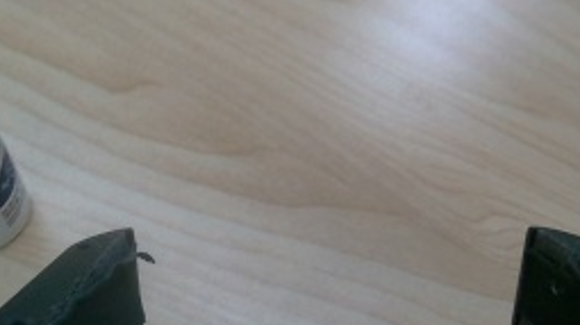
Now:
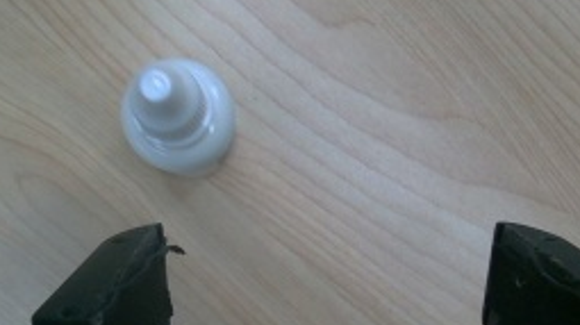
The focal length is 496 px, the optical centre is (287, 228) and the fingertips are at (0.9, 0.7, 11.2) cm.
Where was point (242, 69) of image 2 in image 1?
[32, 140]
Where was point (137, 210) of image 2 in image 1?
out of view
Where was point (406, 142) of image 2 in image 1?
[222, 178]
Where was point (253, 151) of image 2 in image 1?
[55, 214]
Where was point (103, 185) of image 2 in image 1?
out of view
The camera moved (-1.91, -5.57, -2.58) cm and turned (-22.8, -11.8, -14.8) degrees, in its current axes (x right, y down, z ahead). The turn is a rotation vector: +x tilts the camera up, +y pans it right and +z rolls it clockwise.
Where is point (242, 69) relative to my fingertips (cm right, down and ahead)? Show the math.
In image 1: (32, 140)
Lens distortion: small
Without the rotation = (32, 140) rotated by (22.8, 11.8, 14.8) degrees = (176, -134)
Shift in y = -134 - 69 = -203 px
Pixels from centre = -134 - 228 = -362 px
Depth = (focal length * move down - pixels from centre * move ahead) / shift = (496 * (-5.57) - (-362) * (-2.58)) / (-203) = (-2762.72 - 933.96) / (-203) = -3696.68 / (-203) = 18.2 cm
Right of the camera = (x - centre x) * depth / focal length = (242 - 287) * 18.2 / 496 = -1.7 cm
Down from the camera = (y - centre y) * depth / focal length = (69 - 228) * 18.2 / 496 = -5.8 cm
From the fingertips = (right, down, depth) - fingertips = (-1.7, -5.8, 18.2) - (0.9, 0.7, 11.2) = (-2.6, -6.5, 7.0) cm
Between the fingers? no
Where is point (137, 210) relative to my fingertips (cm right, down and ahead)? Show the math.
In image 1: out of view, so can't triangulate
Estimated depth ≈ 18.0 cm
Right of the camera = (x - centre x) * depth / focal length = (137 - 287) * 18.0 / 496 = -5.4 cm
Down from the camera = (y - centre y) * depth / focal length = (210 - 228) * 18.0 / 496 = -0.7 cm
From the fingertips = (right, down, depth) - fingertips = (-5.4, -0.7, 18.0) - (0.9, 0.7, 11.2) = (-6.3, -1.4, 6.8) cm
Between the fingers? no
